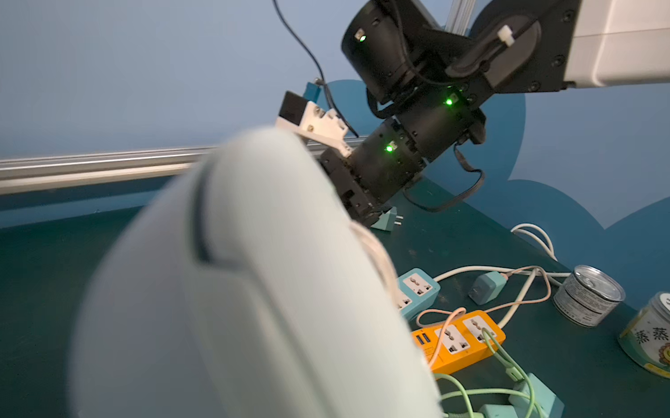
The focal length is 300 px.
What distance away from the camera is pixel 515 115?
2.106 feet

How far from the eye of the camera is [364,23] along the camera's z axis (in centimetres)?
22.8

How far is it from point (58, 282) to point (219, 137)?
0.976ft

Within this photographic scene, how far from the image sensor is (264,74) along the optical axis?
0.538 m

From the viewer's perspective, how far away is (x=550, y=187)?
60.7 centimetres

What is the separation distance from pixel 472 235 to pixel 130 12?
0.626m

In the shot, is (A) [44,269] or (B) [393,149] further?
(A) [44,269]

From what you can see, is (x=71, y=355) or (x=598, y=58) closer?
(x=598, y=58)

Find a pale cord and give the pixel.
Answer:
[375,251]

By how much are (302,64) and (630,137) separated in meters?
0.588

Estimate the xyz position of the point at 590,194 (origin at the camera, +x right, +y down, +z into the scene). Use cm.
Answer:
(49.5, -2.5, 55.9)

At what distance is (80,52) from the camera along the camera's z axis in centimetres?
40.4

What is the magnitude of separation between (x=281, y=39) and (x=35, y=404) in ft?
1.708

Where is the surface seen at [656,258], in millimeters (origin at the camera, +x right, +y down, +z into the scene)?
(573, 82, 497)

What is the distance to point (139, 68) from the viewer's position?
17.44 inches

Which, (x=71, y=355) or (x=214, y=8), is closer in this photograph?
(x=71, y=355)

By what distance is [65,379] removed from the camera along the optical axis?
10.32 inches

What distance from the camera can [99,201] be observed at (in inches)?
18.16
